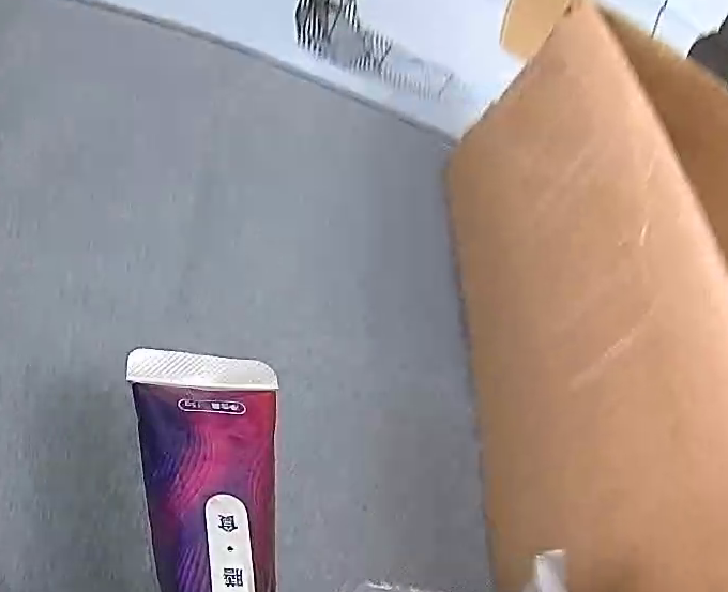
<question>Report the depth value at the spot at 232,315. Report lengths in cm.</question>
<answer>31.0</answer>
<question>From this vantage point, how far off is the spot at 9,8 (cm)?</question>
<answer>37.1</answer>
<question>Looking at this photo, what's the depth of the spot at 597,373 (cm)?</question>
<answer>27.4</answer>
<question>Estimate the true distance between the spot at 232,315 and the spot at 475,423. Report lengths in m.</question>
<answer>0.113</answer>
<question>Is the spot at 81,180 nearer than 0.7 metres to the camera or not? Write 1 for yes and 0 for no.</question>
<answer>1</answer>
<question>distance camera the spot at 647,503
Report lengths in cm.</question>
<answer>23.0</answer>
